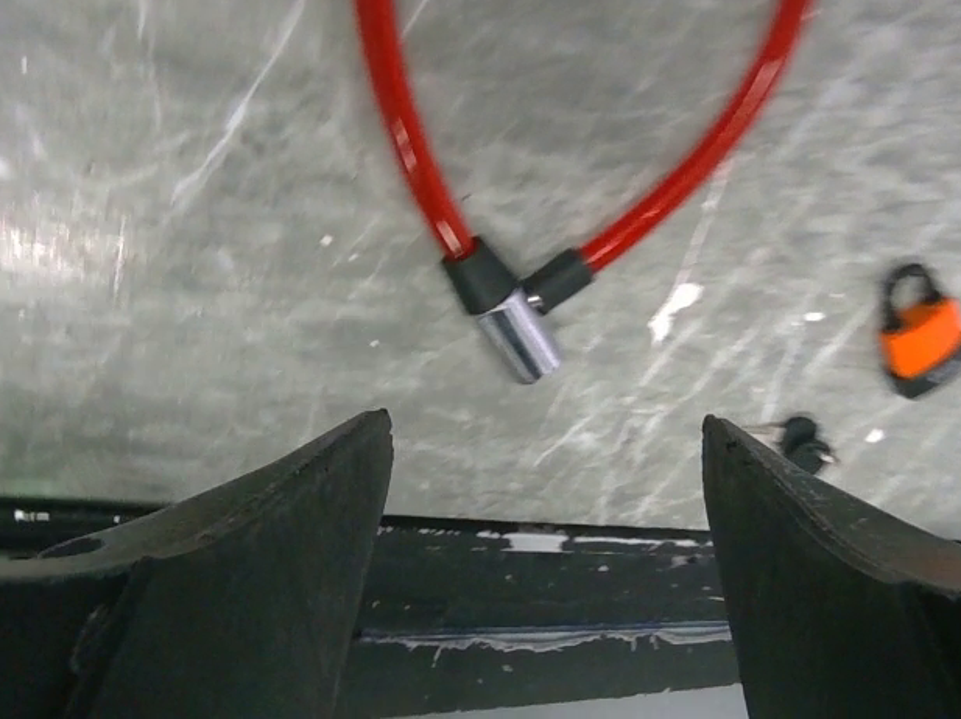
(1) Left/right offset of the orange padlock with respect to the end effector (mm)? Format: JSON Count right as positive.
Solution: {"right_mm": 188}
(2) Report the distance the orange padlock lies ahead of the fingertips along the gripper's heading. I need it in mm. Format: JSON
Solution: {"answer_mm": 147}
